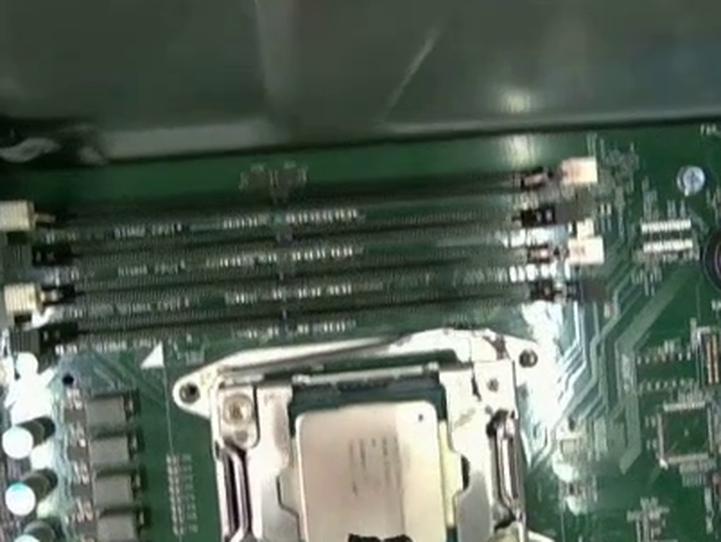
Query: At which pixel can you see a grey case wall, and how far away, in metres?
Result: (305, 24), 0.106 meters
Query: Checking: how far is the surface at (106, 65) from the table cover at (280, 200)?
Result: Not found
